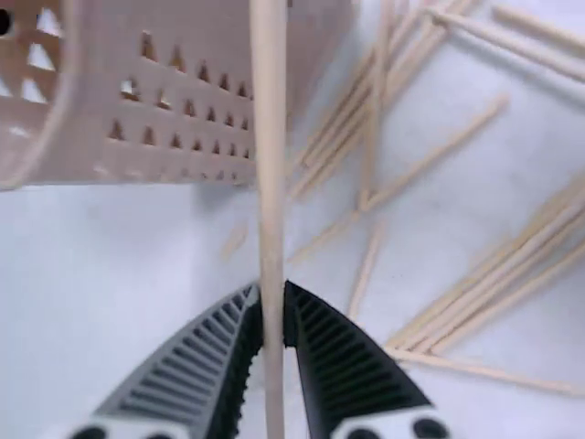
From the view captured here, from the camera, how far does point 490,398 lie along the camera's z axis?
22.3 centimetres

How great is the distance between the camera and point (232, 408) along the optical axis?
9.4 cm

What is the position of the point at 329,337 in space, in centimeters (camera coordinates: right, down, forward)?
(1.2, 3.2, 10.8)

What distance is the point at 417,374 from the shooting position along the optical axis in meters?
0.23

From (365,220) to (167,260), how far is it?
0.15 m

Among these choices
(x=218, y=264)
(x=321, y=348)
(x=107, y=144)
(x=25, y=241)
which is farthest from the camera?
(x=25, y=241)

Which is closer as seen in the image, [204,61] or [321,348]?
[321,348]

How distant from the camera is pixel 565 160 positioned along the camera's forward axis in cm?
19.8

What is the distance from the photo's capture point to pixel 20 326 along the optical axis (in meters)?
0.39

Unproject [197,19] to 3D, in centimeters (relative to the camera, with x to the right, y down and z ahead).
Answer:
(-3.0, -6.9, 14.8)

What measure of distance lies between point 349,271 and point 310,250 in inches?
1.03

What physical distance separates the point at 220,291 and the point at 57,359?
189 mm

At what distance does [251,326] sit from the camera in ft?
0.40

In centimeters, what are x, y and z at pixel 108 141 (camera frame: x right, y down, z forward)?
(-5.9, -2.5, 14.1)

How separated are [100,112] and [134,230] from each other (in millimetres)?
191

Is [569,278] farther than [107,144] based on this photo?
Yes

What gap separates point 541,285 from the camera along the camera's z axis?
209 millimetres

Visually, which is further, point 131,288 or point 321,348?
point 131,288

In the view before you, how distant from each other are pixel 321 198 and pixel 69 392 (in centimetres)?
28.7

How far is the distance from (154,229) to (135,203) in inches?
0.98

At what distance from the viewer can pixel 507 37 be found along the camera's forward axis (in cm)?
19.9

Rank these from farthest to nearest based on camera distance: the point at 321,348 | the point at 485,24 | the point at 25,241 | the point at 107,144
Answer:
1. the point at 25,241
2. the point at 485,24
3. the point at 107,144
4. the point at 321,348

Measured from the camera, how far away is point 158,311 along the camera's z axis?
0.31m
